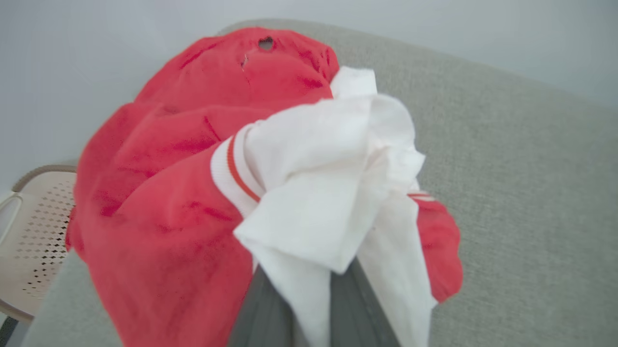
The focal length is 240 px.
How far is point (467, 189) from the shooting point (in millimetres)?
161

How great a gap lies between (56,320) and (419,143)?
0.275m

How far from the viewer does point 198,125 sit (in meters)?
0.162

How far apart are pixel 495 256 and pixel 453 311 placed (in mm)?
44

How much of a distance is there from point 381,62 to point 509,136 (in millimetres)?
119

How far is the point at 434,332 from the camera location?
13.1cm

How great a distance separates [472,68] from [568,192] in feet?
0.403

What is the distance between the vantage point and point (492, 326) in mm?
130

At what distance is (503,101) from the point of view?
19.0 centimetres

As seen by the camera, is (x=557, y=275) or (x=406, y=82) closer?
(x=557, y=275)

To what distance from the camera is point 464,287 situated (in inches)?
5.44

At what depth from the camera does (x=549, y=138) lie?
17.4 cm

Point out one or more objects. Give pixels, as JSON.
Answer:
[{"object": "T-shirt", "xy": [183, 202]}, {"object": "perforated plastic chair", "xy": [34, 231]}]

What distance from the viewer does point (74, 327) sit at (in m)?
0.139

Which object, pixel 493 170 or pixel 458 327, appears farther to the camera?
pixel 493 170

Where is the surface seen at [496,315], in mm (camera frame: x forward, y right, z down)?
(132, 109, 87)

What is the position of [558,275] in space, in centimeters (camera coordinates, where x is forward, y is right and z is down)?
(13.6, 15.5, 6.8)

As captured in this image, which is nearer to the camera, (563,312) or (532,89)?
(563,312)
